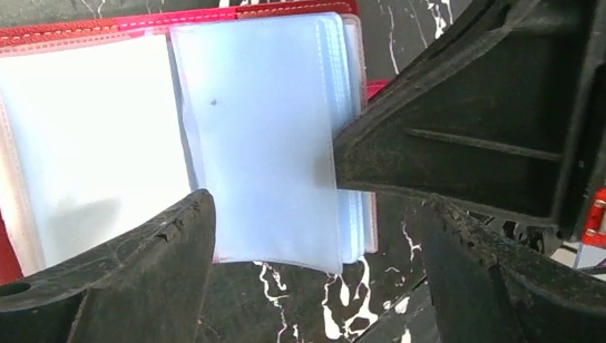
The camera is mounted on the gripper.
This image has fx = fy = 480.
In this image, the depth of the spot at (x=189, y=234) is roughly 13 centimetres.
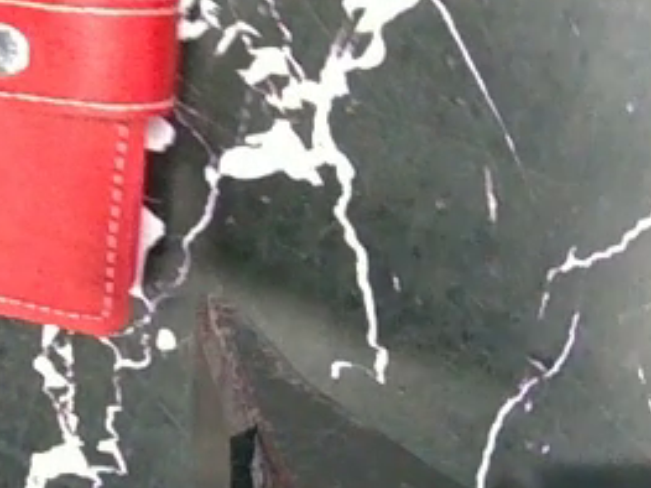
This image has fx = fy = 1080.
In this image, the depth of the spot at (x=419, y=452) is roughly 21 centimetres.
